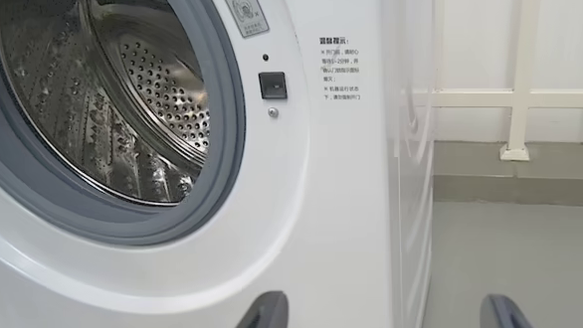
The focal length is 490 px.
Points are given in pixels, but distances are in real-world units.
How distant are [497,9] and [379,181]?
795 millimetres

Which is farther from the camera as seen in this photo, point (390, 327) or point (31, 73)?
point (31, 73)

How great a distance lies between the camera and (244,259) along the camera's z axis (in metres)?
0.483

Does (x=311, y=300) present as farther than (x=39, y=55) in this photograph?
No

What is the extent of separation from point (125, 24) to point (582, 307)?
775mm

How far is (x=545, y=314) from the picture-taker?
2.301ft

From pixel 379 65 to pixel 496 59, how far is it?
814 mm

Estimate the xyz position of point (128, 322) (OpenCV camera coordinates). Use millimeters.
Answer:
(-178, 175, 555)

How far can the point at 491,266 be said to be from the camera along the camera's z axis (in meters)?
0.835

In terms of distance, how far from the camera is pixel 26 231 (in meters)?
0.567

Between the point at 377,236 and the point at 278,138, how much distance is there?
0.114m

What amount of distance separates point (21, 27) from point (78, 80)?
84 millimetres

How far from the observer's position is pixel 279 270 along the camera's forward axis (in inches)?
17.75

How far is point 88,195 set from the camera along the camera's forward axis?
1.830 feet

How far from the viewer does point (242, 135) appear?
431mm

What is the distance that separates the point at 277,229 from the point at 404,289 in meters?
0.146

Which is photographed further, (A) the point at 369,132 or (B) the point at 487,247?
(B) the point at 487,247

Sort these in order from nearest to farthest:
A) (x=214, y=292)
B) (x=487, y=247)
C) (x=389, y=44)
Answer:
(x=389, y=44) < (x=214, y=292) < (x=487, y=247)

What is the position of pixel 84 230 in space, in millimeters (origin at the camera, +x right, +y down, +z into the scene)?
(-210, 69, 534)

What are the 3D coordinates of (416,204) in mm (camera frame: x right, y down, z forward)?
(143, 46, 555)

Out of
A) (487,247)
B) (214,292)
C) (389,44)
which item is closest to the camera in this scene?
(389,44)

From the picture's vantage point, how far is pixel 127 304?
553mm

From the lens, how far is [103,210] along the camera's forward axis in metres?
0.541
